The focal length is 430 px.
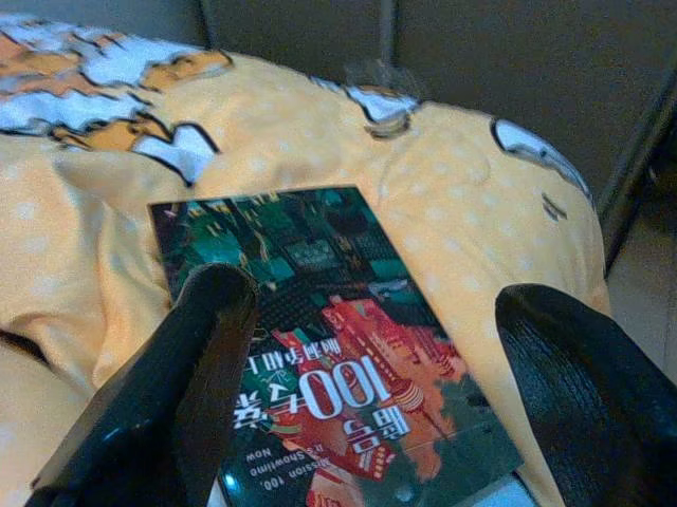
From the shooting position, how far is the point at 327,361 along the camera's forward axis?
0.700ft

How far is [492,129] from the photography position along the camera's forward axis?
385 millimetres

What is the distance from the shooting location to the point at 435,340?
23.9 cm

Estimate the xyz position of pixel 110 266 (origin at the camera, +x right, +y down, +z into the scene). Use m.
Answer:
(-0.118, 0.006, 0.219)

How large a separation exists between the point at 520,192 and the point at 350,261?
0.156 meters

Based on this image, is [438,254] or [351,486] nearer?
[351,486]

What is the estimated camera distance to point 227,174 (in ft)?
1.051

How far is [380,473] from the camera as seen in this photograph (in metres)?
0.186

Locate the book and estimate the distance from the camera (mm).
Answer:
(339, 358), 216 mm

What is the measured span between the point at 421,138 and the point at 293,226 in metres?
0.159

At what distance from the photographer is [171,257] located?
23.0cm

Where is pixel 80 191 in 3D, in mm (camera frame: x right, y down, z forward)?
(-146, -35, 238)

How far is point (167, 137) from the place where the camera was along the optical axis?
0.368 m

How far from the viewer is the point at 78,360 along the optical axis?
19.3cm

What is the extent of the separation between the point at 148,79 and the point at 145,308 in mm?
352

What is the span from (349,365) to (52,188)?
0.605ft

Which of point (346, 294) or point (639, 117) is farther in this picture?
point (639, 117)

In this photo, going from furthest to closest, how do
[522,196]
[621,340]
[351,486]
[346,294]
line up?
[522,196] → [346,294] → [351,486] → [621,340]
